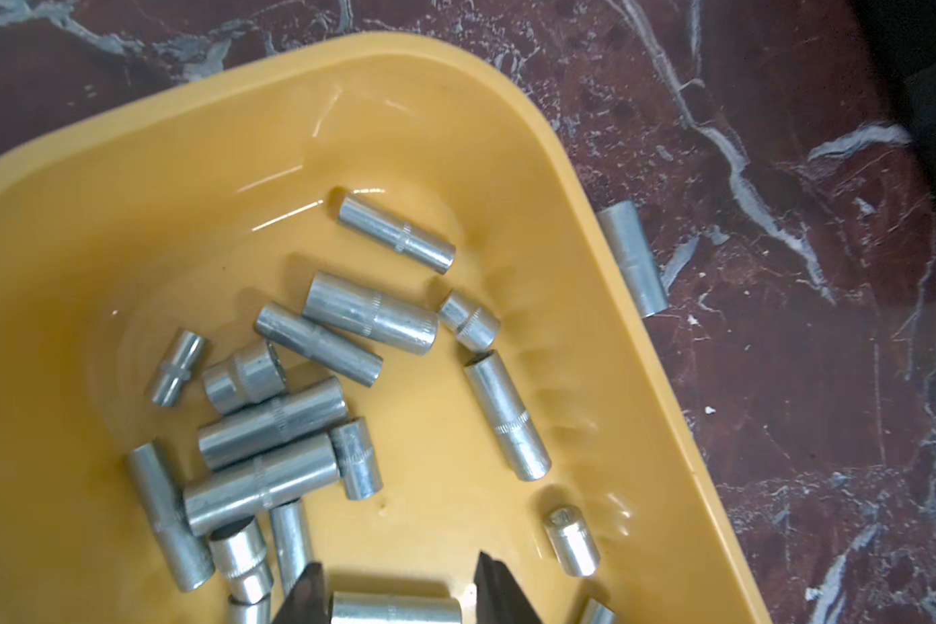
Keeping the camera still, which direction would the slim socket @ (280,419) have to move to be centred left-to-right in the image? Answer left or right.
Right
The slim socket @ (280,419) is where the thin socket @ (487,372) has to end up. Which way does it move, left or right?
Left
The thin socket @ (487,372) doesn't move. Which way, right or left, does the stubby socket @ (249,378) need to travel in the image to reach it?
Right
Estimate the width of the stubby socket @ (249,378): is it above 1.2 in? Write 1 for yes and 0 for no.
0
